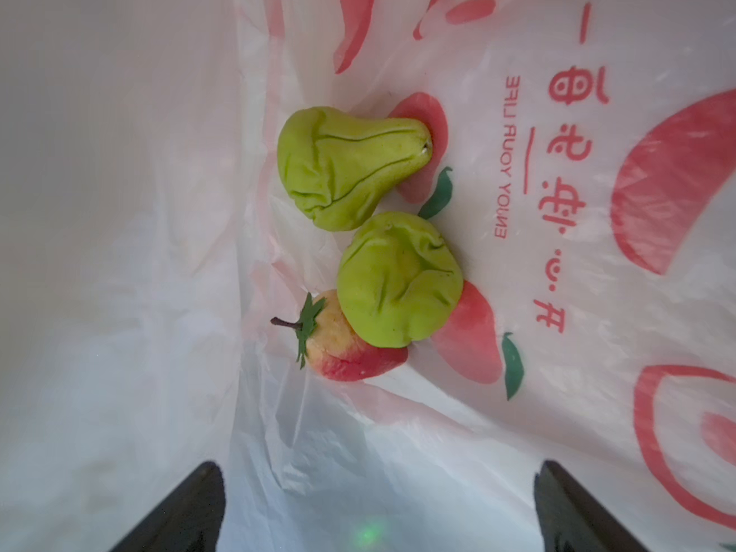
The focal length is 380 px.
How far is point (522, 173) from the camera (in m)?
0.162
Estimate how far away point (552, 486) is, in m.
0.092
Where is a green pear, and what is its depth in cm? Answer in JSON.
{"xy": [345, 158], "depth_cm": 18.3}
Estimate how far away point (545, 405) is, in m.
0.186
